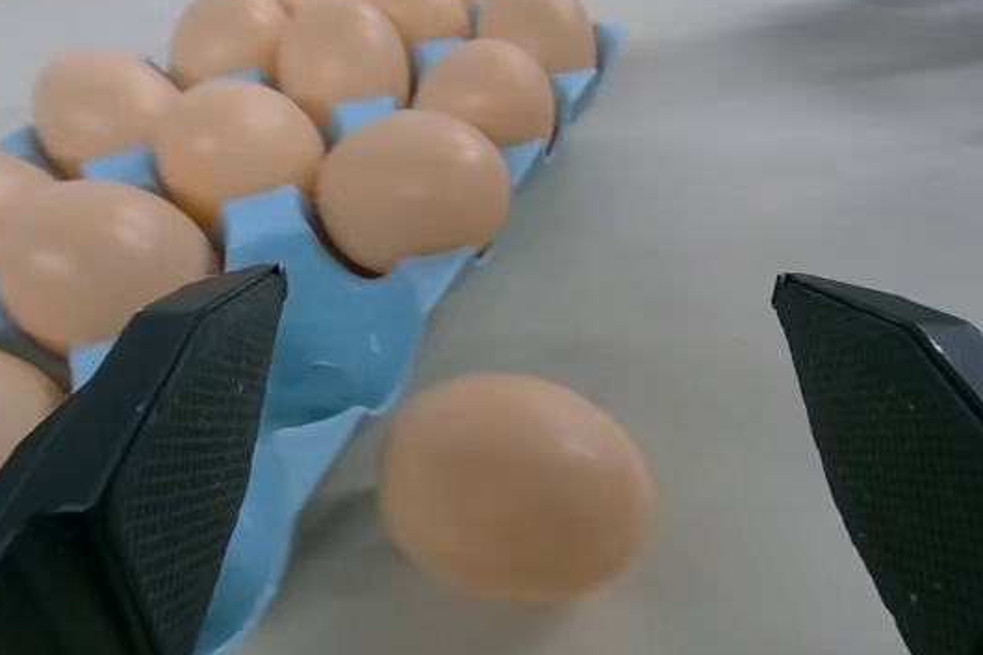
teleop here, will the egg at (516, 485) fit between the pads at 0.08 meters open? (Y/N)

Y.

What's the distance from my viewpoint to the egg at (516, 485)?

Maybe 12.2 centimeters.

